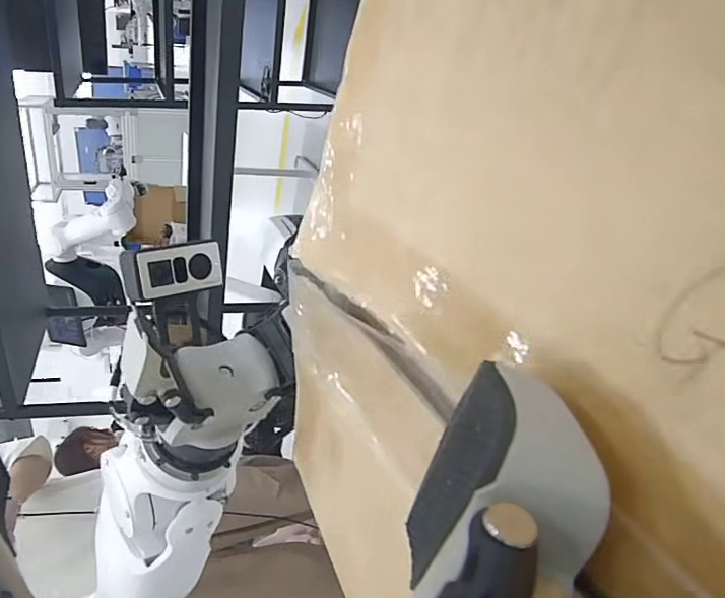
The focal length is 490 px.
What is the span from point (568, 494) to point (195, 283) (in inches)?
10.82

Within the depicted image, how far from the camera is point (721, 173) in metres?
0.088

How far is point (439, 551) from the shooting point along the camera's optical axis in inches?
3.10

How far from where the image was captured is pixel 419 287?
148 mm

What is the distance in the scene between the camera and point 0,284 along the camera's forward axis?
1.800 feet

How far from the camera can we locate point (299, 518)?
37.16 inches

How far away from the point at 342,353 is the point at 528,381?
0.098 m

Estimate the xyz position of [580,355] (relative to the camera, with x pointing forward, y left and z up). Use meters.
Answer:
(0.104, -0.041, -0.012)

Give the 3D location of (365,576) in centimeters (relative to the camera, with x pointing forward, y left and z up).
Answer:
(17.6, -0.1, -10.3)

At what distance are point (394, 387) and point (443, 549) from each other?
79mm

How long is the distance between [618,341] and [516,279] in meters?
0.025

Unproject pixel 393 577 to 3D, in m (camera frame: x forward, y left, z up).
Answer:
(0.161, -0.011, -0.093)

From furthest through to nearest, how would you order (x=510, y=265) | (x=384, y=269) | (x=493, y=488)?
(x=384, y=269)
(x=510, y=265)
(x=493, y=488)

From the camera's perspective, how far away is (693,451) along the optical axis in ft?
0.289

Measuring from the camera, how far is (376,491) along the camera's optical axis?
0.168 metres

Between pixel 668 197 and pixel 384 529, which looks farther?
pixel 384 529

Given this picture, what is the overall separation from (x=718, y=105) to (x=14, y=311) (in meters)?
0.753

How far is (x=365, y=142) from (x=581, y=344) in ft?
0.351

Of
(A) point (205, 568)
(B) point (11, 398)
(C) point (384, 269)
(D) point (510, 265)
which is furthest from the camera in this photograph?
(A) point (205, 568)

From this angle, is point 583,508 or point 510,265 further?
point 510,265

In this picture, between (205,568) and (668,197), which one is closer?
(668,197)

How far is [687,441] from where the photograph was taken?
0.089m

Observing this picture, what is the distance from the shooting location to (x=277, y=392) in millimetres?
275
